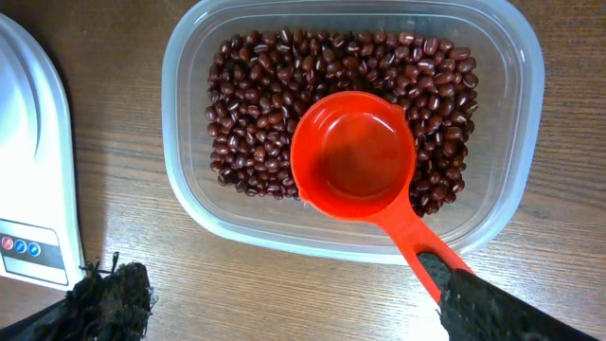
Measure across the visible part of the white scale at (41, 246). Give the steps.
Physical size ~ 19.6 cm
Edge pixels: (42, 48), (42, 284)
Size in pixels = 284 - 48 = 236 px
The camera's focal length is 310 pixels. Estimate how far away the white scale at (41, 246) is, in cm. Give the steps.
Distance = focal length * physical size / size in pixels = 310 * 19.6 / 236 = 25.7 cm
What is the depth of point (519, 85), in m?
0.12
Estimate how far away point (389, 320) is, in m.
0.22
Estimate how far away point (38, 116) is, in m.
0.22
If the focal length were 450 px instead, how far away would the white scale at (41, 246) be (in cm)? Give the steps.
Distance = focal length * physical size / size in pixels = 450 * 19.6 / 236 = 37.4 cm
